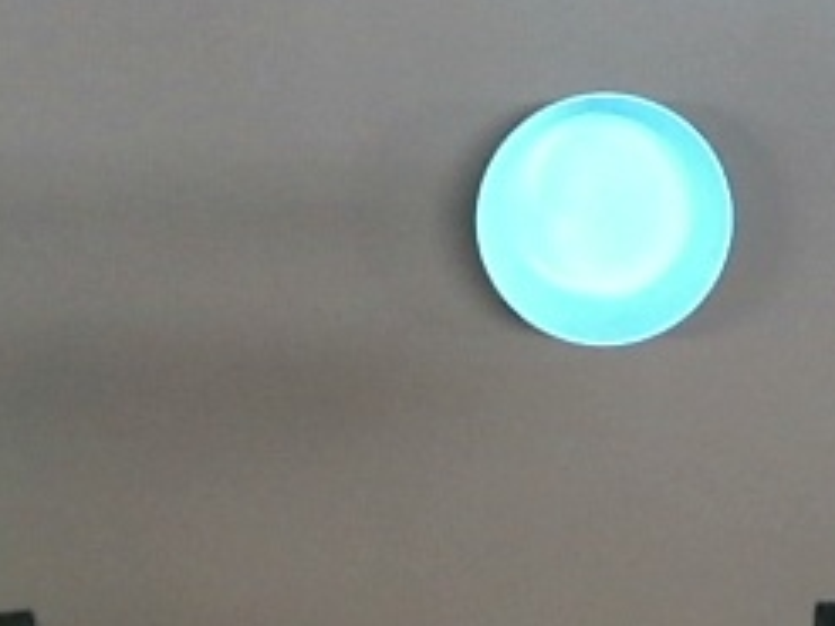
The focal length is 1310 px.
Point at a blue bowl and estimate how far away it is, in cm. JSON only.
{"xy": [603, 221], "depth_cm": 65.4}
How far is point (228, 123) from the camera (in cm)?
65.6
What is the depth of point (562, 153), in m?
0.647
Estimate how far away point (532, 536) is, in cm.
68.2
